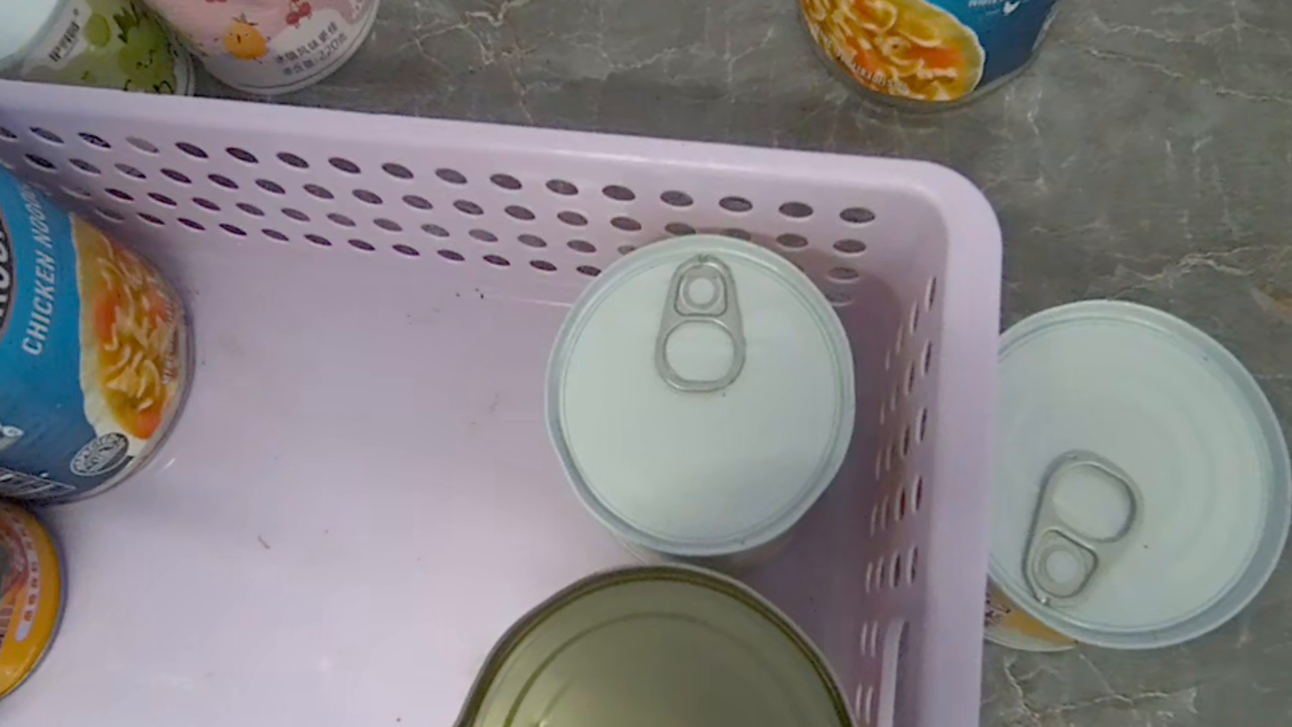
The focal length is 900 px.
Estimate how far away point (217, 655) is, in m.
0.28
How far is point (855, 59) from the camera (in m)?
0.28
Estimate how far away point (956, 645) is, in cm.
18.0
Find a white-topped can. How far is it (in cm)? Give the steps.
Pixel: (702, 392)
Opposite edges: (590, 509), (813, 285)
Size in the image = sqrt((813 - 590)^2 + (509 - 285)^2) = 316 px
Actual size ≈ 7.4 cm
Depth = focal length * actual size / size in the image = 900 * 7.4 / 316 = 21.1 cm
